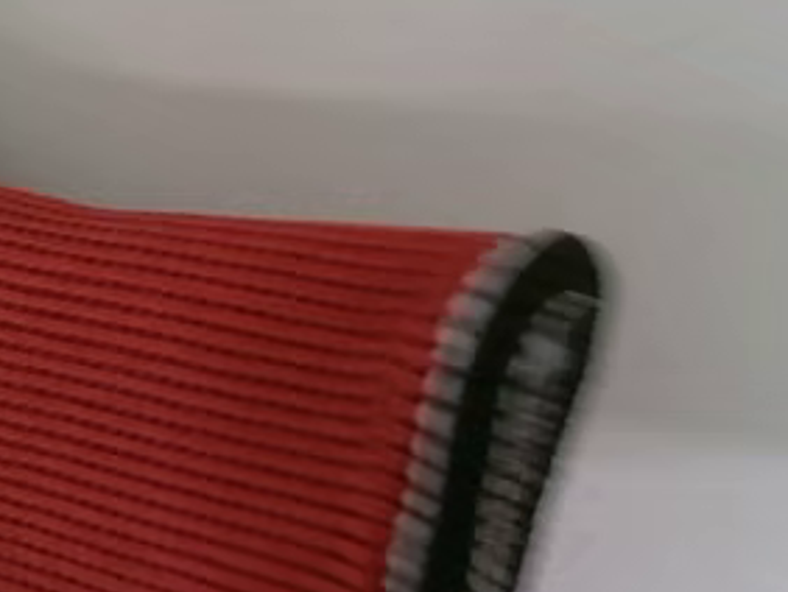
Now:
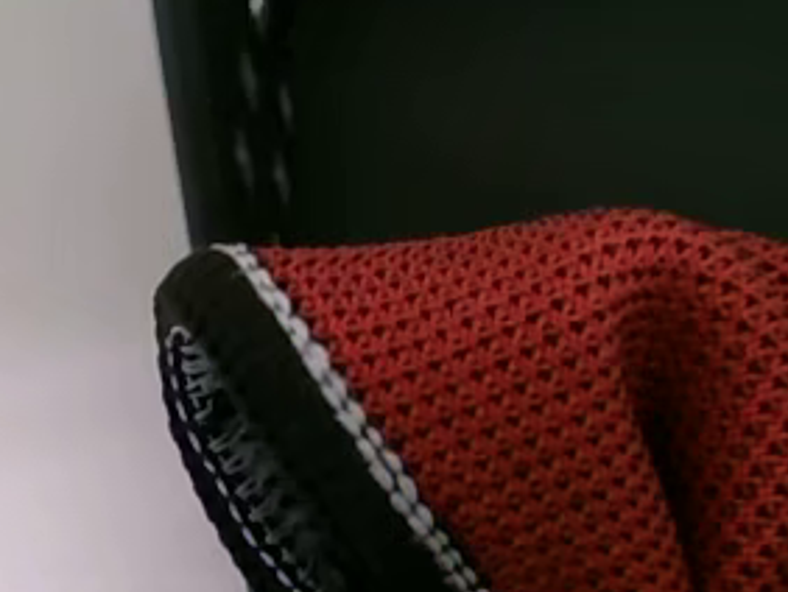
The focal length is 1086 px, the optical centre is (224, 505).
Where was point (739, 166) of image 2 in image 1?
out of view
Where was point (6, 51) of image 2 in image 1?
out of view
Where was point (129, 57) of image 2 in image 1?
out of view
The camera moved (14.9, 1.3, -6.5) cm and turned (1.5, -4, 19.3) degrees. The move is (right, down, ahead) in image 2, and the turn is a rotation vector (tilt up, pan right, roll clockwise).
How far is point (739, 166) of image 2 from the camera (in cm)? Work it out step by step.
Same point in image 1: out of view, so can't triangulate
Depth: about 15.6 cm
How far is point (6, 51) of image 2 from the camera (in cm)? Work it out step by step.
Same point in image 1: out of view, so can't triangulate
Depth: about 17.8 cm
